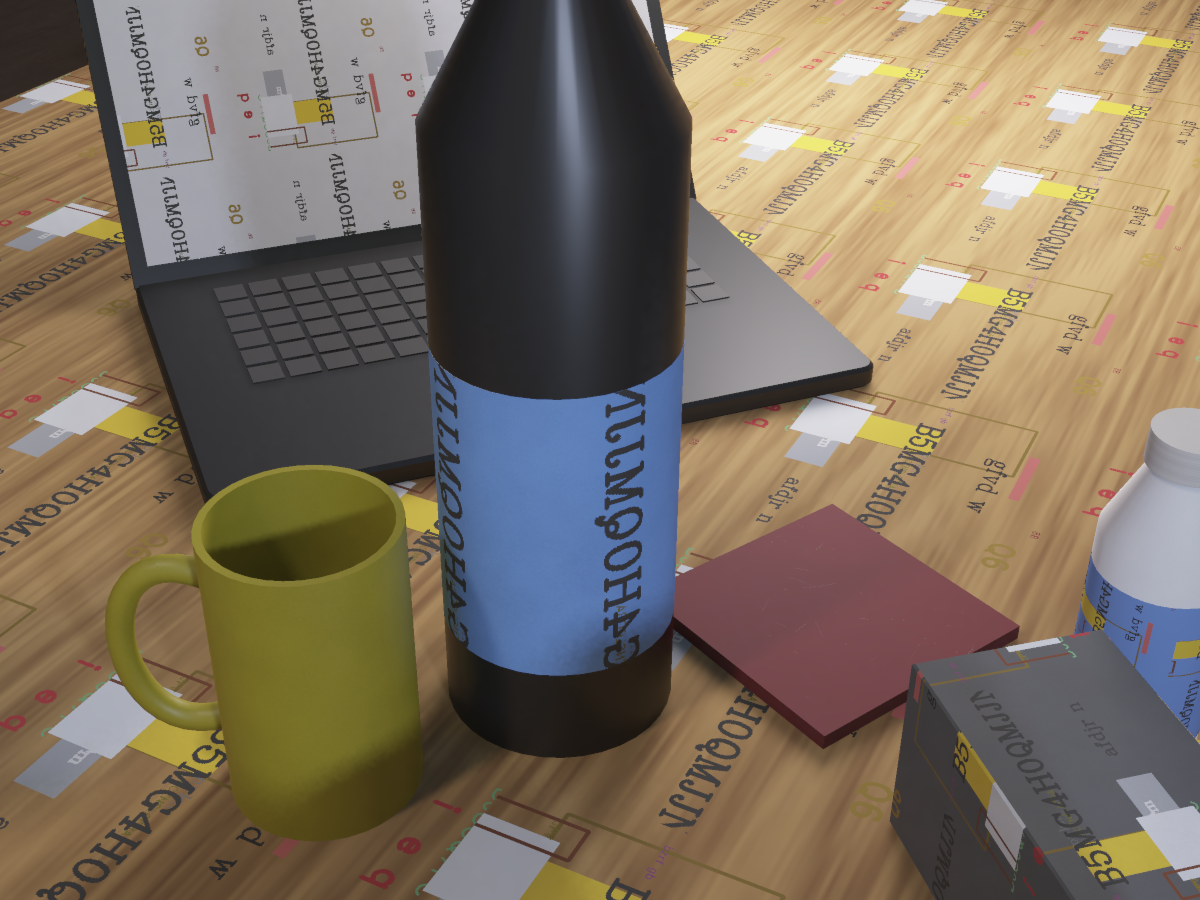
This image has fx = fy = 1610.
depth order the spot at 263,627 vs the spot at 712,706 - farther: The spot at 712,706
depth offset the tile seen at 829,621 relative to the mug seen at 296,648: 14 cm
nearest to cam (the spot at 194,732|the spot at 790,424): The spot at 194,732
